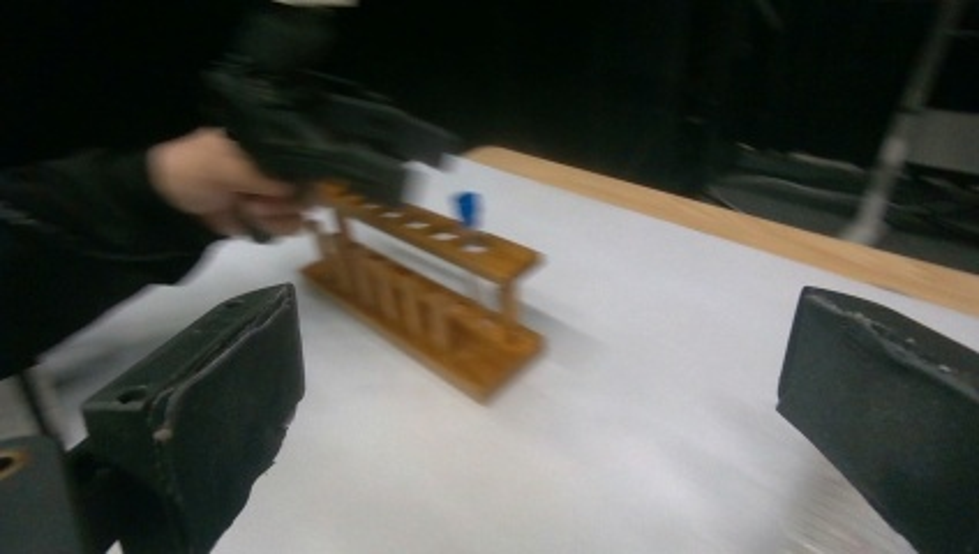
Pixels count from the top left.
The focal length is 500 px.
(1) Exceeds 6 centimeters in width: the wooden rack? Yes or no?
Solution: yes
